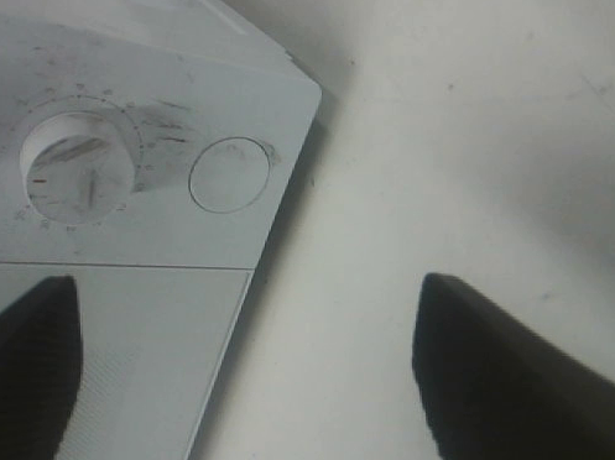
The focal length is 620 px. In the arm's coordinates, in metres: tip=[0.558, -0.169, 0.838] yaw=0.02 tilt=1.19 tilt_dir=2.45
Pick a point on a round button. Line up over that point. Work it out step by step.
Round button: at (229, 174)
Where the gripper would land: (573, 328)
Error right in the picture ≈ -0.108 m
Error up in the picture ≈ 0.061 m
Picture right, in the arm's axes = (cos(yaw), sin(yaw)) = (cos(0.02), sin(0.02)) = (1.000, 0.020)
Picture up, in the arm's axes = (-sin(yaw), cos(yaw)) = (-0.020, 1.000)
Move = error right * picture right + error up * picture up = -0.108 * (1.000, 0.020) + 0.061 * (-0.020, 1.000) = (-0.109, 0.059) m
New position = tip + move = (0.558, -0.169) + (-0.109, 0.059) = (0.449, -0.110) m
Length of the move = sqrt((-0.109)^2 + 0.059^2) = 0.124 m
Lined up to begin with (within 0.02 m)? 0.124 >= 0.02, so no
